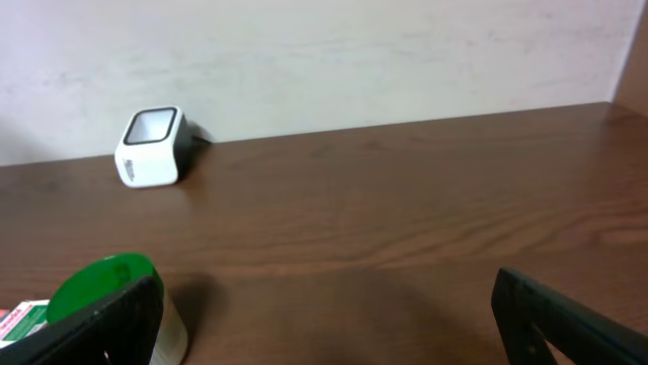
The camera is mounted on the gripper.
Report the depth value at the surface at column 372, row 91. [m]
Looks like 0.581 m.
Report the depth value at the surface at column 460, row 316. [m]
Looks like 0.265 m.
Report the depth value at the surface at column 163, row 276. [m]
Looks like 0.335 m.
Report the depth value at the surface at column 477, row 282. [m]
Looks like 0.293 m.
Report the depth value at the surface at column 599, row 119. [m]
Looks like 0.551 m.
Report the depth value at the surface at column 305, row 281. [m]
Looks like 0.312 m.
